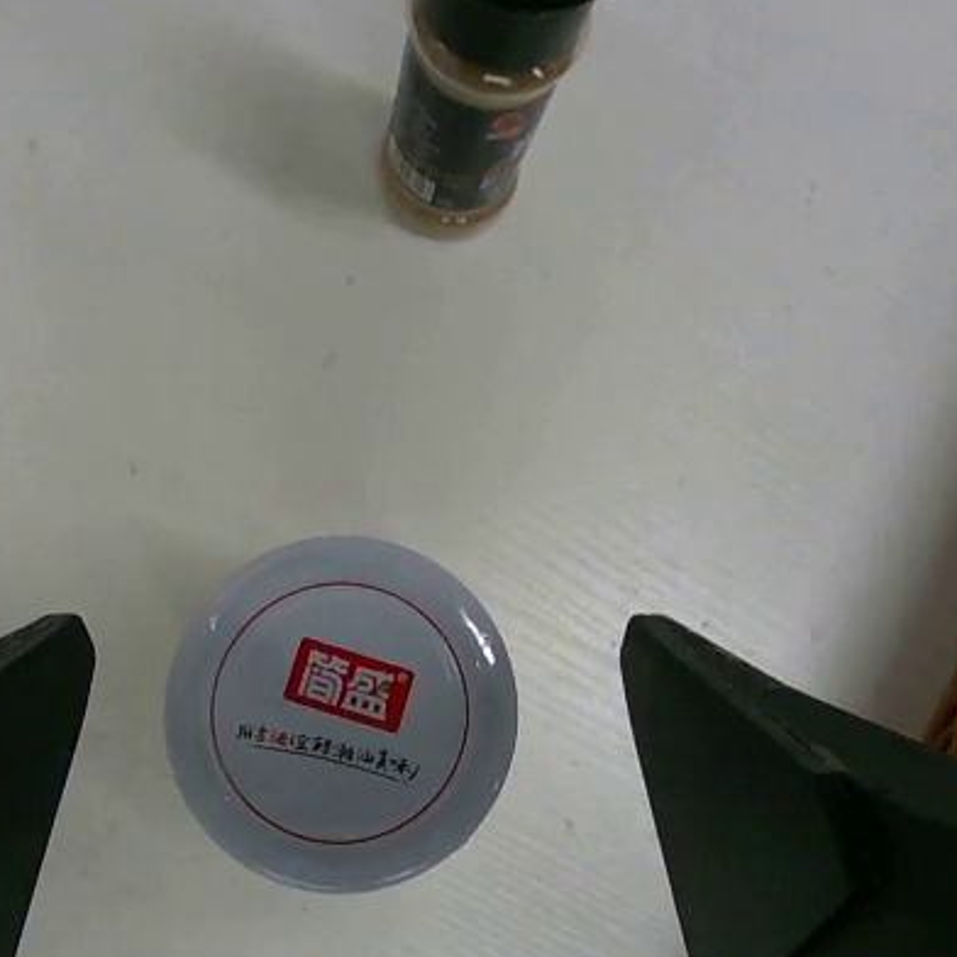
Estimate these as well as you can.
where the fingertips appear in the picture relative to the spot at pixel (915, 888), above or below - above
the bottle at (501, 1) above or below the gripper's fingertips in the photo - above
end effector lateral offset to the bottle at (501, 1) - 2.7 cm right
